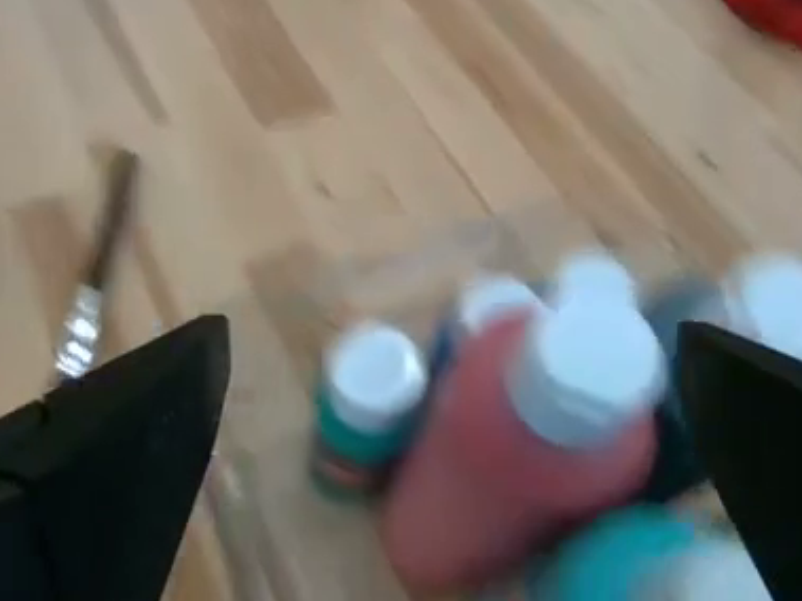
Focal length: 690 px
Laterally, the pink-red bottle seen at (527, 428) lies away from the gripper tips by 1.9 centimetres to the right.
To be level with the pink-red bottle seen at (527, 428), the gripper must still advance 2.6 centimetres.
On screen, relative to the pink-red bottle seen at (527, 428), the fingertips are higher.
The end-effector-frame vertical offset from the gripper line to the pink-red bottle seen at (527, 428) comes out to 3.5 centimetres down.
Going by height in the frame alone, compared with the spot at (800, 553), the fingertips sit higher.
